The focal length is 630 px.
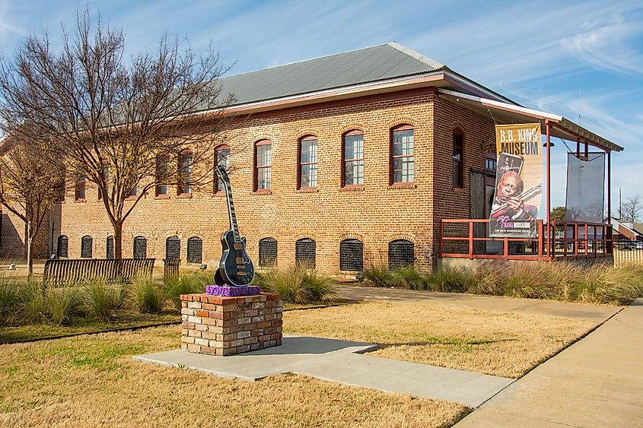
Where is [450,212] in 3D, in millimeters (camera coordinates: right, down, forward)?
(4031, -47, 19766)

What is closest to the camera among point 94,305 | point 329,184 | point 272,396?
point 272,396

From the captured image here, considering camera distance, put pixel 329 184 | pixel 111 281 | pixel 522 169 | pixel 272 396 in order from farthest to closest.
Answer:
pixel 329 184 → pixel 522 169 → pixel 111 281 → pixel 272 396

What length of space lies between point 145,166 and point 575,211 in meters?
14.3

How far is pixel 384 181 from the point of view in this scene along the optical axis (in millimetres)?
19766

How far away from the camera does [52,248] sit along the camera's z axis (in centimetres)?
3039

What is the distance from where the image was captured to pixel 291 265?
15.6m

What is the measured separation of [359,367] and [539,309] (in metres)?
7.36

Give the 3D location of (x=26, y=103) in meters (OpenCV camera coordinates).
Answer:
(-6.72, -2.53, 14.44)

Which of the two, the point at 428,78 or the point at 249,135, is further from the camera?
the point at 249,135

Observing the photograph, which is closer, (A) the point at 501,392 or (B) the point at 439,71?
(A) the point at 501,392

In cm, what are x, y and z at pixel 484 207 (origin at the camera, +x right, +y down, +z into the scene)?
(566, -24, 2205)

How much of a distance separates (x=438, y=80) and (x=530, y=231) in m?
4.99

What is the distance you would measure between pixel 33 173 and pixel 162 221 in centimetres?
707

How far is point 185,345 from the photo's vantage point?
8039 mm

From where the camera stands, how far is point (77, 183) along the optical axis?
754 inches

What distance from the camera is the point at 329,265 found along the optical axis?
68.6 feet

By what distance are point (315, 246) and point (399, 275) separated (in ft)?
13.8

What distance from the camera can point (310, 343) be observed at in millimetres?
8750

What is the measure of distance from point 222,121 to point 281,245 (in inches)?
190

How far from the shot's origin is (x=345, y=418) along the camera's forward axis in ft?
17.2

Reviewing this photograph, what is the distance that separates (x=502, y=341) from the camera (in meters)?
9.18

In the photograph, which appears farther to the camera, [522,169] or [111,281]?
[522,169]
